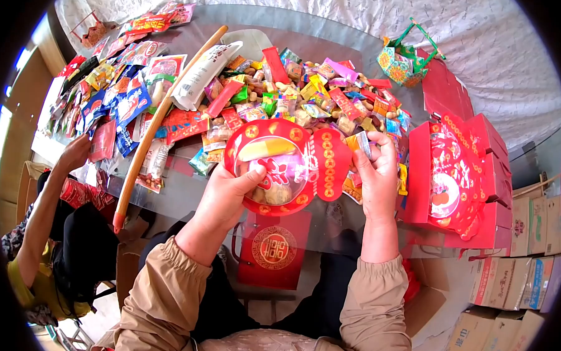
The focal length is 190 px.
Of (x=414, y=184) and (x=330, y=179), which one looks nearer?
(x=330, y=179)

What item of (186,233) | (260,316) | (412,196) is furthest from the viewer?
(260,316)

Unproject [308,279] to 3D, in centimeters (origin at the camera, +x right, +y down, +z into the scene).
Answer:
(13.1, 49.2, 81.4)

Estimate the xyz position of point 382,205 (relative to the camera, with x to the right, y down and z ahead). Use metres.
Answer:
(0.154, 0.044, 0.260)

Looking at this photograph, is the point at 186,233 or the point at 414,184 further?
the point at 414,184

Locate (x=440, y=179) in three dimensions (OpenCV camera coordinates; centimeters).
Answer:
(40.2, 0.5, 36.1)

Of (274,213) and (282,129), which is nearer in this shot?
(282,129)

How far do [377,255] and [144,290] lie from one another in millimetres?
383

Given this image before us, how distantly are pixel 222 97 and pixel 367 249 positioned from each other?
0.412 metres

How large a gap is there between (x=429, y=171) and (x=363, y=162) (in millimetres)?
231

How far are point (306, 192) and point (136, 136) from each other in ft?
1.335

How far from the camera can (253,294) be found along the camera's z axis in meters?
0.729

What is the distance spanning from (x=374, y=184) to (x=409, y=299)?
0.805 m

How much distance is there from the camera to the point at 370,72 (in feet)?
2.465

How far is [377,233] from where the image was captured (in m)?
0.277

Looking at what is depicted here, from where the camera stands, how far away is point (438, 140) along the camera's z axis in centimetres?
38.0

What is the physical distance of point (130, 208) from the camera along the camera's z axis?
84.5cm

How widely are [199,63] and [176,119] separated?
140 mm

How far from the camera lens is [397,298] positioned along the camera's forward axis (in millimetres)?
242

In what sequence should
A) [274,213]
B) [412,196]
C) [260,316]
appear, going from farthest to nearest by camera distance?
[260,316] → [412,196] → [274,213]

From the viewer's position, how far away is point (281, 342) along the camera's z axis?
0.852ft

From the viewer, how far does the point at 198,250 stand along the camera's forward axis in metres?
0.246

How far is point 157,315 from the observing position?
0.606 ft
